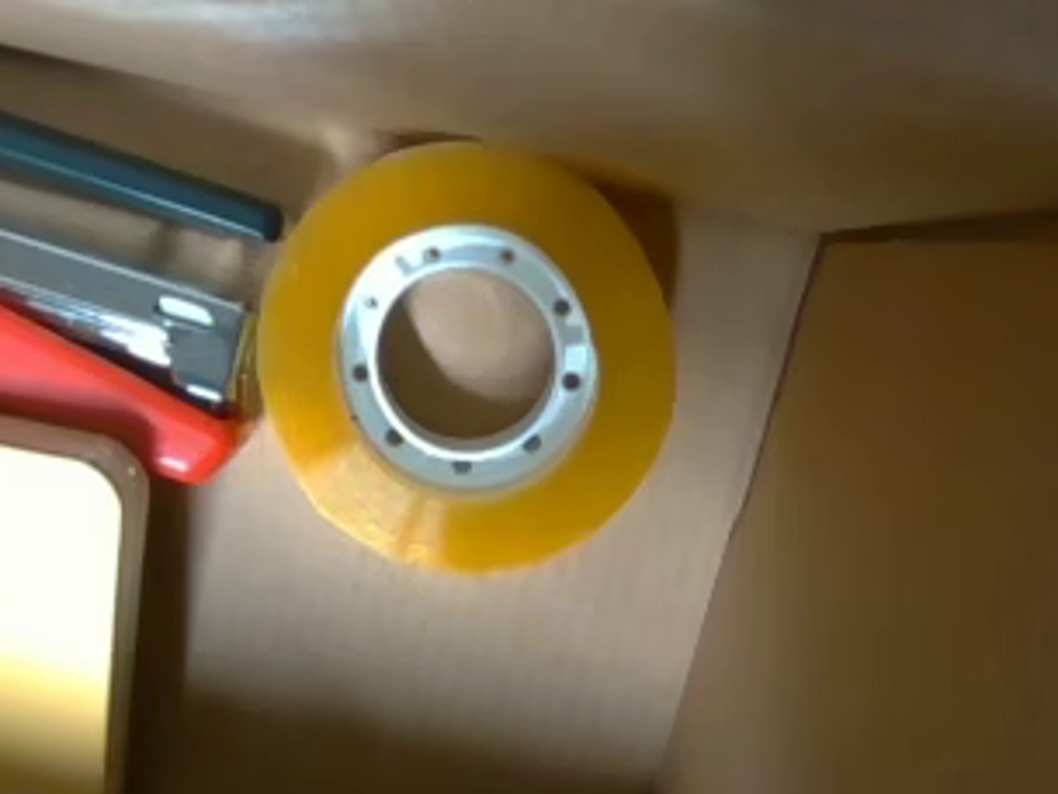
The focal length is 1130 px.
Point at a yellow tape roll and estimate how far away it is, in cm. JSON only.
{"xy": [470, 504], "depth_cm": 15.3}
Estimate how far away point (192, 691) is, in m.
0.18
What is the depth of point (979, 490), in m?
0.10
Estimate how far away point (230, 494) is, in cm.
17.1
